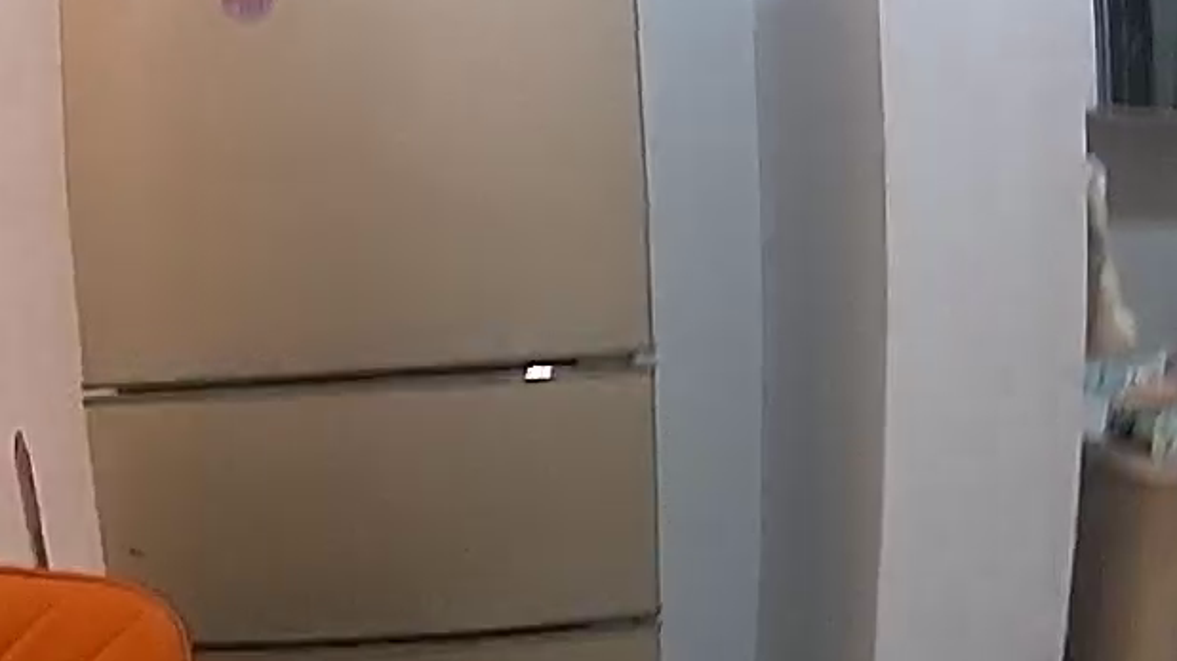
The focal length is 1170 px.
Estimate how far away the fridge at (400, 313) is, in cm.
103.2
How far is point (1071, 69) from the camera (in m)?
1.076
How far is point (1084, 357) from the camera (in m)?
1.124
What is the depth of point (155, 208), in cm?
97.5
